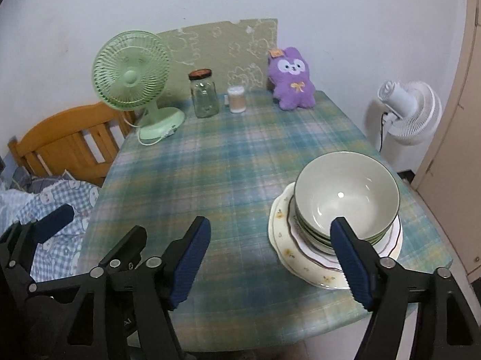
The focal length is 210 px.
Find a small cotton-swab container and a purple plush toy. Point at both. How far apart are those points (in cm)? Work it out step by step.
Small cotton-swab container: at (236, 99), depth ≈ 60.9 cm
Purple plush toy: at (291, 84), depth ≈ 61.3 cm
Offset across the image ≈ 17.4 cm
Depth offset = 61.3 - 60.9 = 0.4 cm
Distance = √(offset across the image² + depth offset²) = √(17.4² + 0.4²) = 17.4 cm
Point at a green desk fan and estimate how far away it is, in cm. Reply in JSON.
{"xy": [134, 85], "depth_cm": 40.2}
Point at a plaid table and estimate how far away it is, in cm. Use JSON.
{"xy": [230, 170], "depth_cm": 44.6}
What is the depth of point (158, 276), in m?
0.065
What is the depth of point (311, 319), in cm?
22.5
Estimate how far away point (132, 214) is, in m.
0.353
